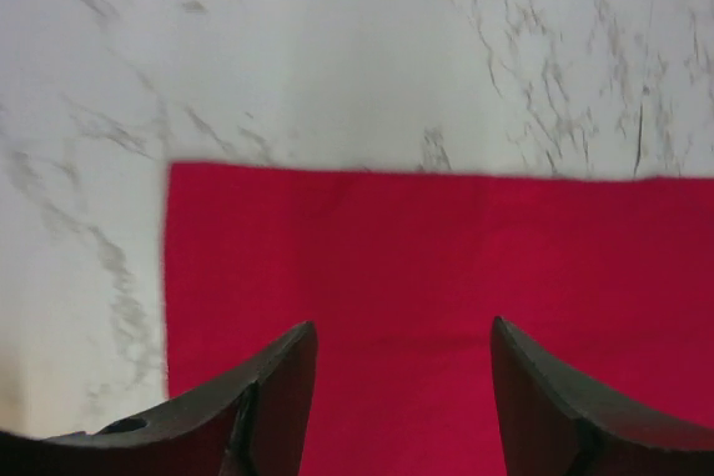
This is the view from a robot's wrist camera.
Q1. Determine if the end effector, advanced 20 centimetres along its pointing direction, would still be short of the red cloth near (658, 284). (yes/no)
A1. No

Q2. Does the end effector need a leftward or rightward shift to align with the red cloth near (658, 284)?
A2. Right

